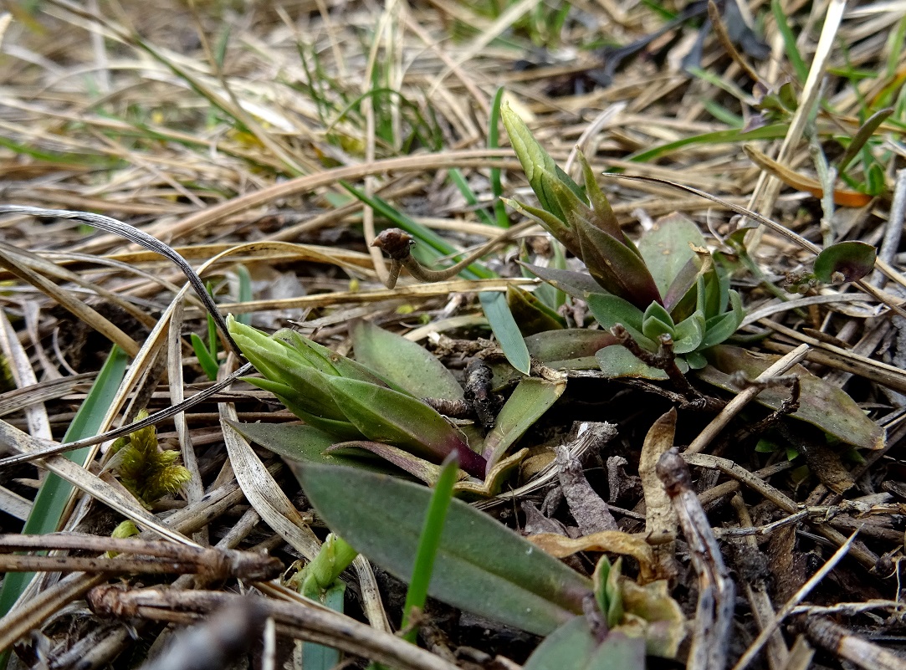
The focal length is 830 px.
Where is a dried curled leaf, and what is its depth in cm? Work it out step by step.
Location: (658, 494)
Edge pixels: (657, 420), (664, 578)
Size in the image = sqrt((664 - 657)^2 + (578 - 420)^2) = 158 px
Actual size: about 1.8 cm
Distance = focal length * actual size / size in the image = 830 * 1.8 / 158 = 9.5 cm
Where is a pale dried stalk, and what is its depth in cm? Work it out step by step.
Location: (744, 399)
Edge pixels: (686, 452), (806, 344)
Size in the image = sqrt((806 - 686)^2 + (452 - 344)^2) = 161 px
Actual size: about 2.0 cm
Distance = focal length * actual size / size in the image = 830 * 2.0 / 161 = 10.3 cm
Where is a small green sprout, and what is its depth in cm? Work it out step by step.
Location: (629, 271)
Edge pixels: (501, 110), (708, 347)
Size in the image = sqrt((708 - 501)^2 + (347 - 110)^2) = 315 px
Actual size: about 4.1 cm
Distance = focal length * actual size / size in the image = 830 * 4.1 / 315 = 10.8 cm
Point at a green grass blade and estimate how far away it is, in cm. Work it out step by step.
Location: (429, 544)
Edge pixels: (406, 639), (453, 454)
Size in the image = sqrt((453 - 406)^2 + (639 - 454)^2) = 191 px
Actual size: about 1.8 cm
Distance = focal length * actual size / size in the image = 830 * 1.8 / 191 = 7.8 cm
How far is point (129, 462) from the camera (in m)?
0.106
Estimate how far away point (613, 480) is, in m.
0.099
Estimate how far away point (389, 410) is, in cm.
9.9
